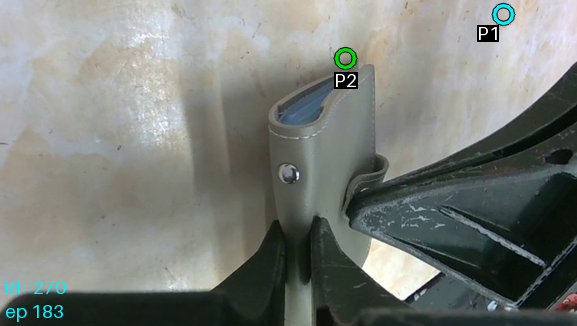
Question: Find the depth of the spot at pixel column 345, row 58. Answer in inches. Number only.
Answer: 6.7

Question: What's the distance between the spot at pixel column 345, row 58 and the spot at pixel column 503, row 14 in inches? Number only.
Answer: 6.2

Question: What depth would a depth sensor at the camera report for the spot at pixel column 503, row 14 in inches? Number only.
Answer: 10.2

